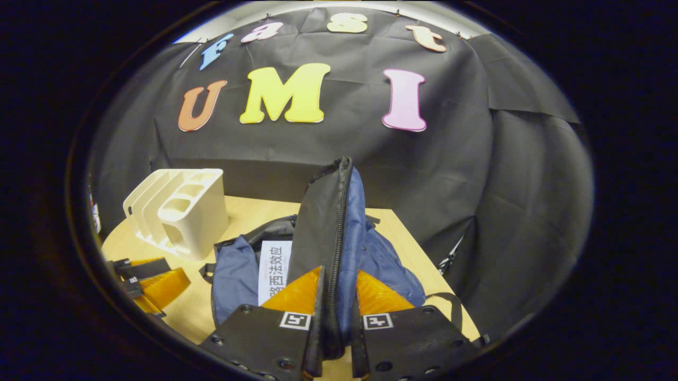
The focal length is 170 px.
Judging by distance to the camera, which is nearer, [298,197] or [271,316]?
[271,316]

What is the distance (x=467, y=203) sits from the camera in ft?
1.932

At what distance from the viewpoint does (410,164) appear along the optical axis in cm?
56.9

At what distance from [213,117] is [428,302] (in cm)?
102.2

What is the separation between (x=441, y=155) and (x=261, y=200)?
0.723 m

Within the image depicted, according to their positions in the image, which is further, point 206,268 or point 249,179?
point 249,179

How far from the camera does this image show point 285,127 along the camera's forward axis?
1.785 ft

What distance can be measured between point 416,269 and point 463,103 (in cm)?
69.6

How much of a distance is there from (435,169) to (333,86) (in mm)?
507

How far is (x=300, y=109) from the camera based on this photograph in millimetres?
519

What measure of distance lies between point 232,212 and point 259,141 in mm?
313

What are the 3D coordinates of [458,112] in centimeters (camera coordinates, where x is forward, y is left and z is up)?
(44.4, -46.6, 40.6)

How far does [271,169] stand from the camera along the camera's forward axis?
0.598 metres

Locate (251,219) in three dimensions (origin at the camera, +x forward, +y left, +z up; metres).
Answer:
(0.505, 0.271, -0.048)

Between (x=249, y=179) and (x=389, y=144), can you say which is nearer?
(x=389, y=144)

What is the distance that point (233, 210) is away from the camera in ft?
1.794

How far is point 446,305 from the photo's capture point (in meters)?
0.243

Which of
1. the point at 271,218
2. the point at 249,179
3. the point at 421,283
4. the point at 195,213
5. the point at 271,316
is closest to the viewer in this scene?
the point at 271,316

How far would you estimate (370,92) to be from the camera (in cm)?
46.9

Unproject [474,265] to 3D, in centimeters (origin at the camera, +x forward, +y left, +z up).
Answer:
(54.5, -61.0, -29.6)

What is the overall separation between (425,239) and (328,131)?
2.091 ft

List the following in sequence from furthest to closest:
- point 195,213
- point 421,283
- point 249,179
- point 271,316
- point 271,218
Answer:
point 249,179
point 271,218
point 421,283
point 195,213
point 271,316

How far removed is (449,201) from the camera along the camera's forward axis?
604 millimetres
